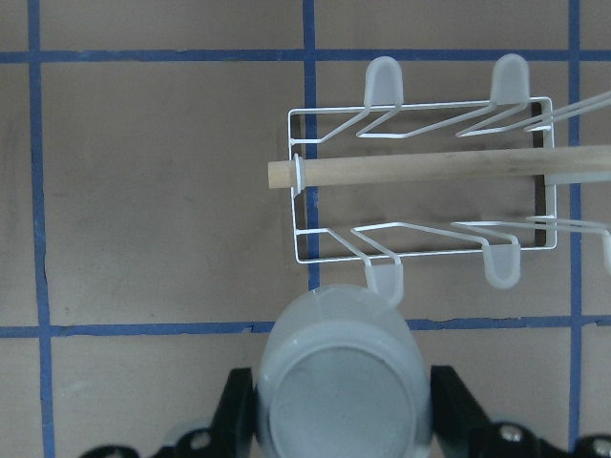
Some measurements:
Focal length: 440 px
Prompt: Estimate depth: the point at 110,55. A rough figure will do. Say it as you would aloud.
Response: thirty-nine centimetres

Prompt: What's the range from the camera to the point at 167,108? A rough figure will do. Say it as you would aloud.
Response: thirty-nine centimetres

Prompt: depth of the point at 422,146
A rough figure will do. Say it as you would aloud.
Response: forty centimetres

Prompt: Find the real distance, not the image one, between the point at 110,55 and the point at 422,146. A rough figure will do. Say it as you would aloud.
Response: twenty-nine centimetres

Prompt: Need depth of the point at 203,151 from the camera. A rough figure will do. Say it as you would aloud.
Response: thirty-nine centimetres

Prompt: Let me check the distance from the point at 167,108 to the point at 145,177. A rough figure will do. Say it as you would aloud.
Response: six centimetres

Prompt: How far away from the viewer does the point at 145,177 sit? A rough figure will do. Say it as you would aloud.
Response: thirty-nine centimetres

Prompt: Depth to the point at 53,261, please. A rough figure will do. Say it as you would aloud.
Response: thirty-nine centimetres

